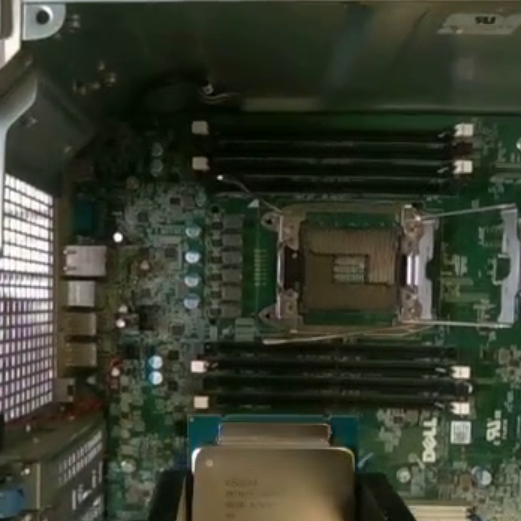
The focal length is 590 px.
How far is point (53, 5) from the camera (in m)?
0.204
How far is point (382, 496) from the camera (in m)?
0.132
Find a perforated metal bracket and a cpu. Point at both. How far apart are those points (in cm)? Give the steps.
Perforated metal bracket: pixel (21, 307), depth ≈ 27.7 cm
Cpu: pixel (273, 515), depth ≈ 14.2 cm
Gap across the image ≈ 12.0 cm
Depth gap = 27.7 − 14.2 = 13.5 cm
Total distance = √(gap across the image² + depth gap²) = √(12.0² + 13.5²) = 18.1 cm
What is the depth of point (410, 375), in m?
0.345
